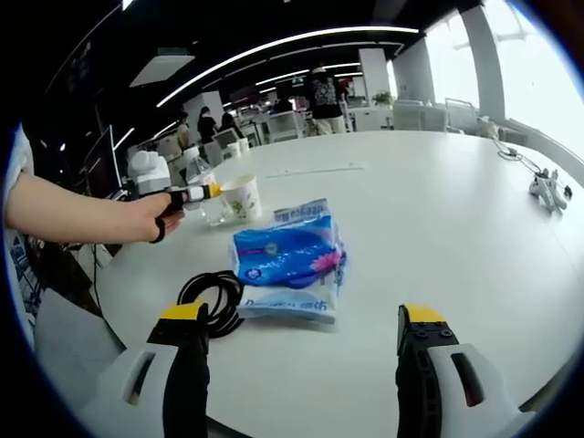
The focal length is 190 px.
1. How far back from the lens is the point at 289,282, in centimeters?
22.1cm
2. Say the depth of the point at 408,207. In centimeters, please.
30.9cm
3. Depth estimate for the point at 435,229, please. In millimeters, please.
248mm
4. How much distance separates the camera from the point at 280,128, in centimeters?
261.5cm
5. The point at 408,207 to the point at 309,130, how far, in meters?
3.042m
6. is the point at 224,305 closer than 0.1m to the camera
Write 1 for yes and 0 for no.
0
